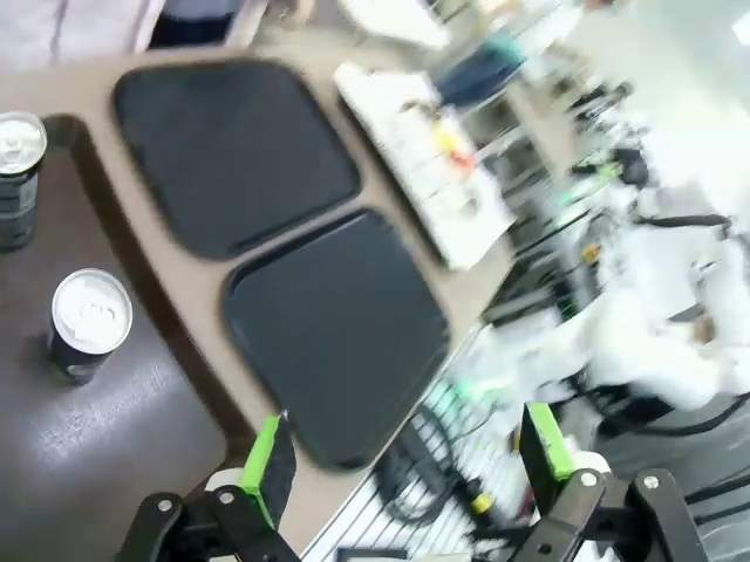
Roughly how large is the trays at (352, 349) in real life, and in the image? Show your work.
Physical size ~ 26.7 cm
Opposite edges: (289, 245), (398, 425)
Size in pixels = sqrt((398 - 289)**2 + (425 - 245)**2) = 210 px
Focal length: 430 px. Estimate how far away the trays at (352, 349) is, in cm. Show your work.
Distance from the camera = focal length * physical size / size in pixels = 430 * 26.7 / 210 = 54.7 cm
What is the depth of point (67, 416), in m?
0.263
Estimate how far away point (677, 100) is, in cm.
321.3
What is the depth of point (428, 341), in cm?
63.7
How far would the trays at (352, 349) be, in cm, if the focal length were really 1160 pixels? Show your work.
Distance from the camera = focal length * physical size / size in pixels = 1160 * 26.7 / 210 = 147.5 cm
